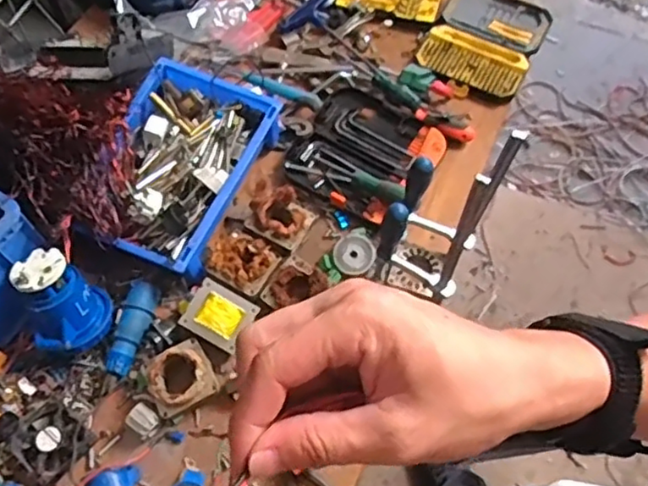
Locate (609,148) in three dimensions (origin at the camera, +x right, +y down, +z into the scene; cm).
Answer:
(91.9, -30.4, 201.3)

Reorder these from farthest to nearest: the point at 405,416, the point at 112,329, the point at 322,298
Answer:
the point at 112,329, the point at 322,298, the point at 405,416

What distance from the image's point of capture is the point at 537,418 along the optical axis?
0.252m

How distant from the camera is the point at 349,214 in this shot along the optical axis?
96.9 centimetres

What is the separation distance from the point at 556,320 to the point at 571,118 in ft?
6.440

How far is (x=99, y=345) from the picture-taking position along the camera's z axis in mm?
873

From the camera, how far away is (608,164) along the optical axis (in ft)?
6.506

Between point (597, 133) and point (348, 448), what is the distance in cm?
207.1

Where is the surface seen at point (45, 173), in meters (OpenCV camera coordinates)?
(-0.368, -0.091, 0.826)

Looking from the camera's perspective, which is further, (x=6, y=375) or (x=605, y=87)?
(x=605, y=87)

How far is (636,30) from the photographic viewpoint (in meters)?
2.322

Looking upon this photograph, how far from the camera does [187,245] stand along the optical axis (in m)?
0.863

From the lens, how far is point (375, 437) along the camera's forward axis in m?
0.228

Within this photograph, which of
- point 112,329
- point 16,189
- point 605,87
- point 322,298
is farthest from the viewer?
point 605,87

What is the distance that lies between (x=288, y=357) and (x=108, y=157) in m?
0.752

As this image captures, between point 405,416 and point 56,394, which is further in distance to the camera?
point 56,394

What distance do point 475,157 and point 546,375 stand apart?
82.0 cm

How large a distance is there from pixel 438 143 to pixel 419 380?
83.1 centimetres

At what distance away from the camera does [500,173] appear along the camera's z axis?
70.8cm

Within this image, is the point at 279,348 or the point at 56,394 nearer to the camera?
the point at 279,348

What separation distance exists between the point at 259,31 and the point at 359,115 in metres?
0.251

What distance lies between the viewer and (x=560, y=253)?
69.08 inches

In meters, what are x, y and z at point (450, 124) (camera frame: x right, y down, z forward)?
(0.209, -0.196, 1.033)
